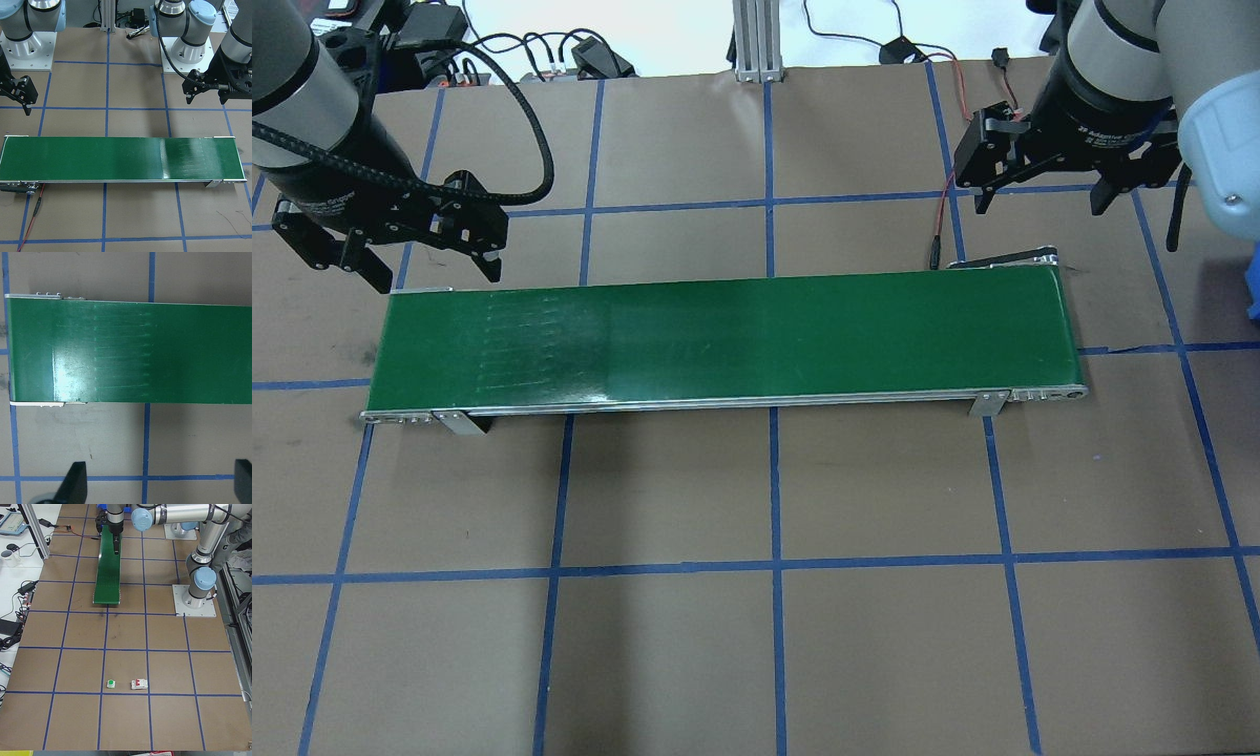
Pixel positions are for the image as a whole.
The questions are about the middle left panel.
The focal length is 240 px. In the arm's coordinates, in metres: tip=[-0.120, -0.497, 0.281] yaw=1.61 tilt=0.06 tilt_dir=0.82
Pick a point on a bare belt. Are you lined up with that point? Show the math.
Bare belt: at (153, 352)
Going straight down, the gripper lands at: (141, 395)
Gap right in the picture ≈ 0.020 m
Gap up in the picture ≈ 0.066 m
Picture right, in the arm's axes = (cos(yaw), sin(yaw)) = (cos(1.61), sin(1.61)) = (-0.039, 0.999)
Picture up, in the arm's axes = (-sin(yaw), cos(yaw)) = (-0.999, -0.039)
Move = gap right × picture right + gap up × picture up = 0.020 × (-0.039, 0.999) + 0.066 × (-0.999, -0.039) = (-0.067, 0.017) m
New position = tip + move = (-0.120, -0.497) + (-0.067, 0.017) = (-0.187, -0.480) m
Distance to move = √((-0.067)² + 0.017²) = 0.069 m
Lined up (within 0.02 m)? 0.069 ≥ 0.02, so no
